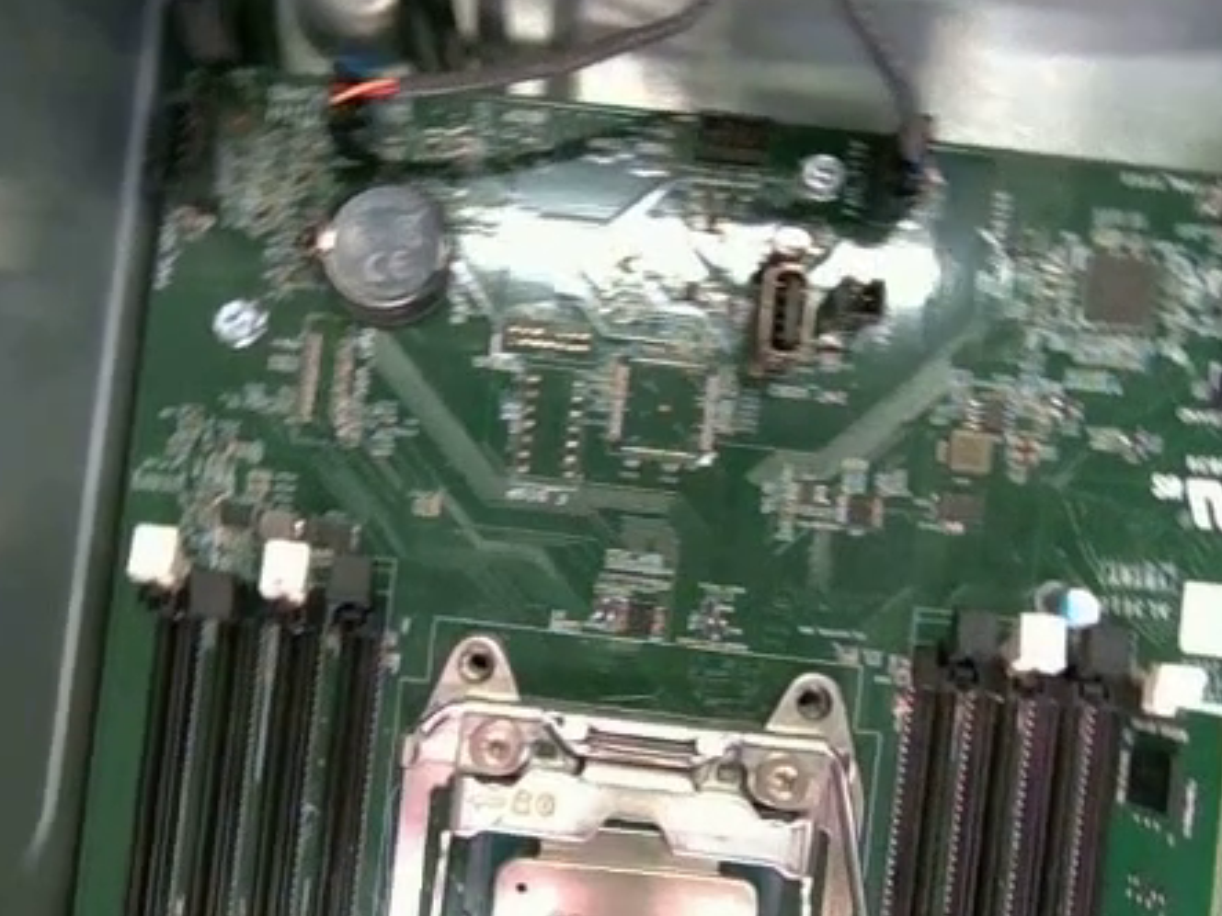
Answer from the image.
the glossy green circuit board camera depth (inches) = 7.1
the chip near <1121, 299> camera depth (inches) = 7.2
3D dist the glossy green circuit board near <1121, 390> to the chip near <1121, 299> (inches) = 0.6
